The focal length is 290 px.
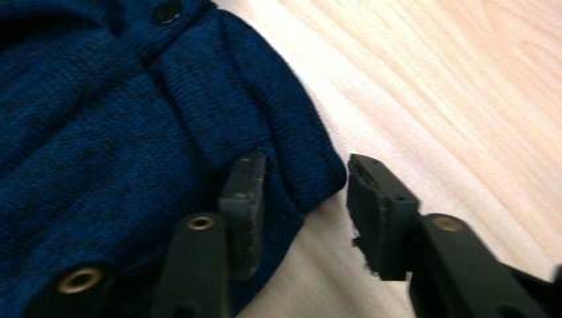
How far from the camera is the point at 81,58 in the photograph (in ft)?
0.287

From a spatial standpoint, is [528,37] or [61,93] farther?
[528,37]

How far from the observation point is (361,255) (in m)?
0.117

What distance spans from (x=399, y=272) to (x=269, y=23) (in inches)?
4.50

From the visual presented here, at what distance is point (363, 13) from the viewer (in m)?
0.134

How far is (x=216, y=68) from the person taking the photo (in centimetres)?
9.3

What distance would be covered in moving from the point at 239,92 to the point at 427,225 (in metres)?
0.066

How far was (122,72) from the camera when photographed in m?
0.090

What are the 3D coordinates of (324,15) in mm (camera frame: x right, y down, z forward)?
(20, -67, 134)

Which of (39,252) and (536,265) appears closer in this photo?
(39,252)

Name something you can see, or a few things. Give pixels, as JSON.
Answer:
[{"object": "dark button", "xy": [167, 11]}]

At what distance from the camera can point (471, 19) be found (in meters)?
0.136

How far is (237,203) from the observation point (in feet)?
0.228

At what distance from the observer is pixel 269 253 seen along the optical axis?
0.093 m

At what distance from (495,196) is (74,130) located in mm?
160

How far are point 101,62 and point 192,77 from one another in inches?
1.09

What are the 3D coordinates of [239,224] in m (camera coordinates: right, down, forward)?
(-0.010, 0.016, 0.070)

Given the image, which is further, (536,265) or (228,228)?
(536,265)
